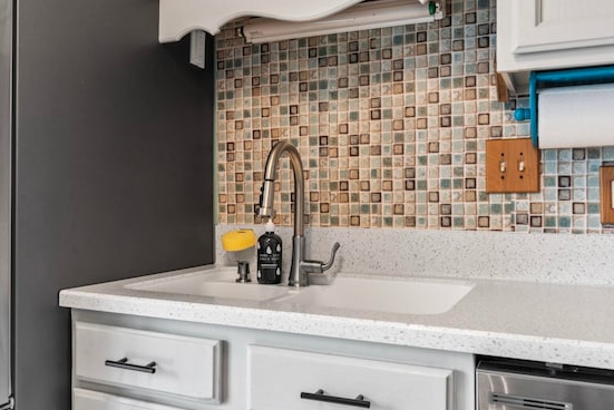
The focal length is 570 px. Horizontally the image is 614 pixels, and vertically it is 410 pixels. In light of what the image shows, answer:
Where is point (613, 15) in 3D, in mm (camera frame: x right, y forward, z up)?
(573, 1058, 355)

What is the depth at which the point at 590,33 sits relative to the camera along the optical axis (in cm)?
107

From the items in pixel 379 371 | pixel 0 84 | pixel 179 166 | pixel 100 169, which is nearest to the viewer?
pixel 379 371

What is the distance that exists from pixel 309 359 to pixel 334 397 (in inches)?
3.2

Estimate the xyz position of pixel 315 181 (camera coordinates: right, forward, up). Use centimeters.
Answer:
(3, 170, 7)

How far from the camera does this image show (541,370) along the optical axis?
0.90 meters

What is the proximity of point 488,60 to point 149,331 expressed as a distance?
1.07 metres

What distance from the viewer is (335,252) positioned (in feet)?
5.25

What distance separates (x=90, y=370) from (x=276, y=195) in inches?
29.1

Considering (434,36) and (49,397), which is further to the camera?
(434,36)

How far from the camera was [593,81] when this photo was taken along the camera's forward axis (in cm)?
129

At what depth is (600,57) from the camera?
1092mm

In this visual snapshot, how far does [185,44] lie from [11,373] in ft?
3.37

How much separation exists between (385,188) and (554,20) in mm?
648

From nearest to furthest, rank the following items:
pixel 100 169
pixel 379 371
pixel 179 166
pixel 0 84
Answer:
pixel 379 371 < pixel 0 84 < pixel 100 169 < pixel 179 166

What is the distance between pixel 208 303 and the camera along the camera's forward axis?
1.15 m

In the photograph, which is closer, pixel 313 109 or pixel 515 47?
pixel 515 47

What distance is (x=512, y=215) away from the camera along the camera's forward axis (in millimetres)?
1466

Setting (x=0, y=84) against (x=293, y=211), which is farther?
(x=293, y=211)

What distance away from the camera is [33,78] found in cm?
126

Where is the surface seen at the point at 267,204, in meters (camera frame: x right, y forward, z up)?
(-0.10, 1.45, 0.00)

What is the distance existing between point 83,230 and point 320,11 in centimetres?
79

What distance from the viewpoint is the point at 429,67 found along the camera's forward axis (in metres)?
1.55
